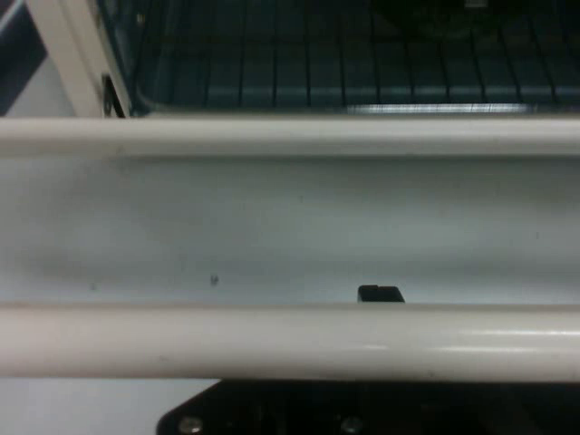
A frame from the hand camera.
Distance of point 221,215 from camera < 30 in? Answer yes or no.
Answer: yes
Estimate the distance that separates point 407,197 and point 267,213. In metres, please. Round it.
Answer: ~0.10 m
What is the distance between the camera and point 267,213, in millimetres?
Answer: ~374 mm
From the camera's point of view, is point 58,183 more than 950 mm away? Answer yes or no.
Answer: no
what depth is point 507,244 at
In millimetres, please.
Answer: ~360 mm
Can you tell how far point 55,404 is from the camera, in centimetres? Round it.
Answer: ~30 cm
